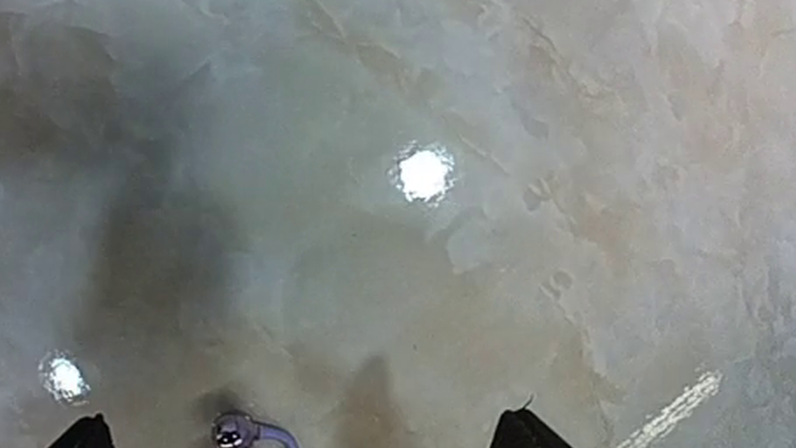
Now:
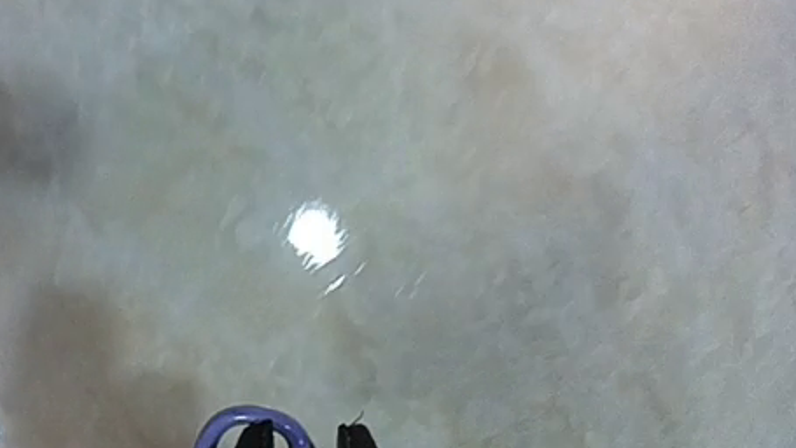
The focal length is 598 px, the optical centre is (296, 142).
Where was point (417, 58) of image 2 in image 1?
[671, 1]
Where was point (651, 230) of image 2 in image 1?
out of view
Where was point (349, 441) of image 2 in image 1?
on the gripper
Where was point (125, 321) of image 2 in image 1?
[276, 374]
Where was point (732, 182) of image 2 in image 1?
out of view
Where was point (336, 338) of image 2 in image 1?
[565, 392]
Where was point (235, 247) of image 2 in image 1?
[440, 270]
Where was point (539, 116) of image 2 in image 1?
out of view
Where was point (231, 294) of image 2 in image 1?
[432, 337]
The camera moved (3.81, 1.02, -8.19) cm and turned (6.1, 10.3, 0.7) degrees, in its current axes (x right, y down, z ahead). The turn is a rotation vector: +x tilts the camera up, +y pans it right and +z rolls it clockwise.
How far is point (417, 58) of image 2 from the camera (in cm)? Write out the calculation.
Match in image 1: (671, 1)
Lens distortion: too large to triangulate
Depth by eye ≈ 28.3 cm
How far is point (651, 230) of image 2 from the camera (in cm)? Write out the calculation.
Match in image 1: out of view, so can't triangulate
Depth by eye ≈ 28.4 cm
